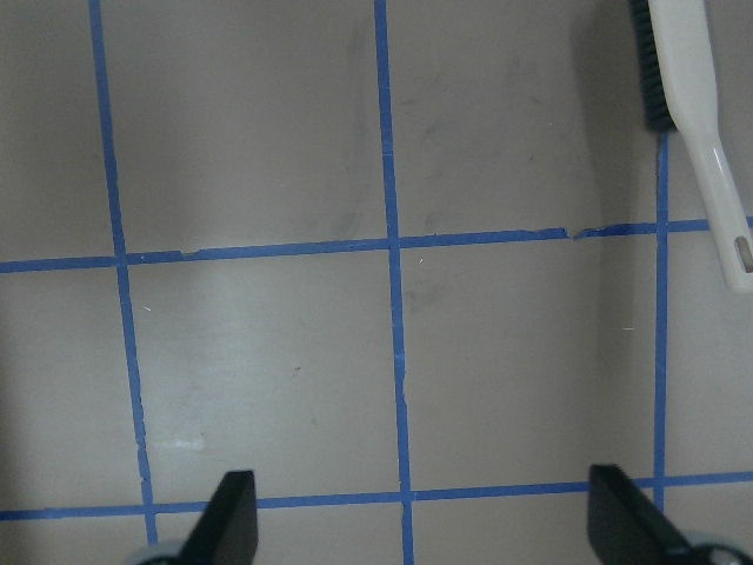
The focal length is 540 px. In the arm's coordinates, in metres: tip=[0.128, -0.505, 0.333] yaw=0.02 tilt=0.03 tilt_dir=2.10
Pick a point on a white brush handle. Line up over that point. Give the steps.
White brush handle: at (678, 20)
Where the gripper would land: (399, 322)
Gap right in the picture ~ 0.214 m
Gap up in the picture ~ 0.236 m
Picture right, in the arm's axes = (cos(yaw), sin(yaw)) = (cos(0.02), sin(0.02)) = (1.000, 0.020)
Picture up, in the arm's axes = (-sin(yaw), cos(yaw)) = (-0.020, 1.000)
Move = gap right * picture right + gap up * picture up = 0.214 * (1.000, 0.020) + 0.236 * (-0.020, 1.000) = (0.209, 0.240) m
Target = tip + move = (0.128, -0.505) + (0.209, 0.240) = (0.337, -0.265) m
Distance to move = sqrt(0.209**2 + 0.240**2) = 0.318 m
Lined up already (within 0.02 m)? 0.318 >= 0.02, so no
